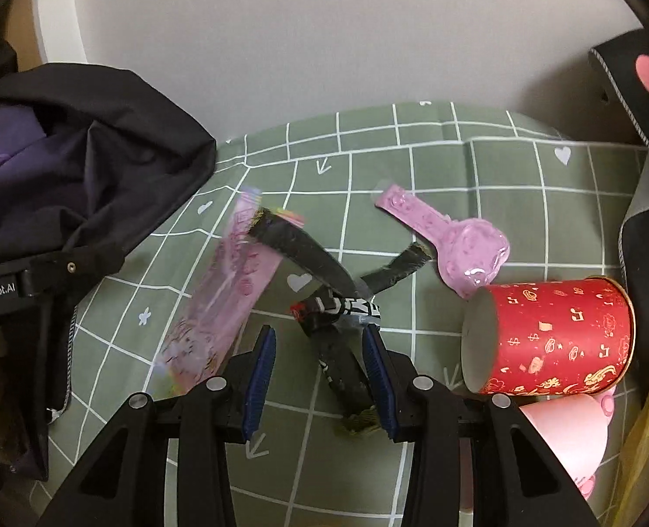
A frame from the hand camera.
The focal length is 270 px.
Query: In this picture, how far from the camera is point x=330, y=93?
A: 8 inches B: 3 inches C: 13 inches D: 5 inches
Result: A
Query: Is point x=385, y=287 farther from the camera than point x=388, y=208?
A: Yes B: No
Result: B
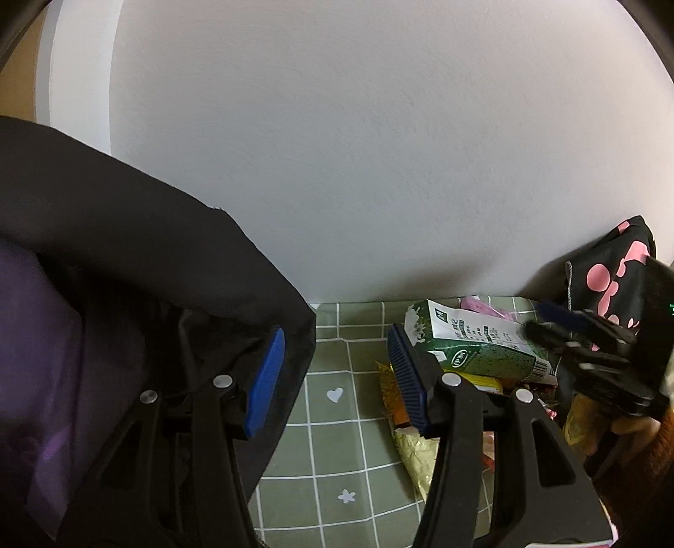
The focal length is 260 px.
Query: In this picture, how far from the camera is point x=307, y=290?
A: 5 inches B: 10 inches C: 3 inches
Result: B
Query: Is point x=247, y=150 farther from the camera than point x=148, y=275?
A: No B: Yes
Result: B
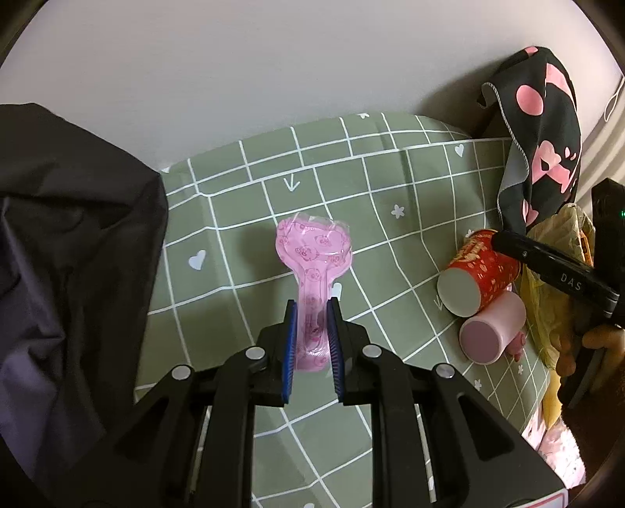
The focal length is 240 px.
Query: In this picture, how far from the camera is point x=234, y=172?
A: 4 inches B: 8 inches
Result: B
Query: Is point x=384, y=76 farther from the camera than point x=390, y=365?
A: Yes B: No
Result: A
